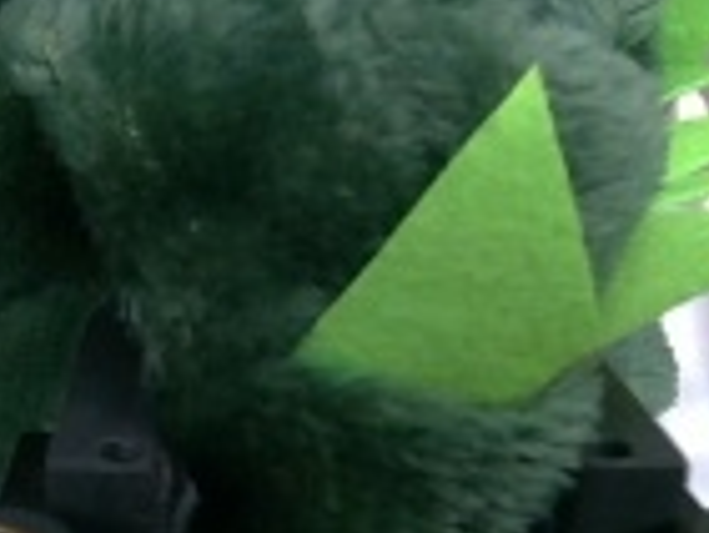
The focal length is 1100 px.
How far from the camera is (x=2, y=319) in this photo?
92 mm

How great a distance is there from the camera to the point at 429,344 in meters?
0.076

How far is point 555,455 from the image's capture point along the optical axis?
0.077 m

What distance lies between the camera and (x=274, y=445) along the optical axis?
0.255 feet

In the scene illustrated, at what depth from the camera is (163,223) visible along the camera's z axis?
0.270 ft

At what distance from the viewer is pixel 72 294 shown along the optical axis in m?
0.092

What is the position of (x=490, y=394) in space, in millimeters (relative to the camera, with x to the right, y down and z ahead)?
(9, 9, 77)

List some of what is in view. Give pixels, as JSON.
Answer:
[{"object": "dark green plush toy", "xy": [218, 32]}]

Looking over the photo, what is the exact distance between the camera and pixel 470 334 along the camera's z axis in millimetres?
76

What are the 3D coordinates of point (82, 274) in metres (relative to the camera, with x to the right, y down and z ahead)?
(-0.024, 0.001, 0.092)

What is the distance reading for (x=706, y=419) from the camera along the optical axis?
0.174m
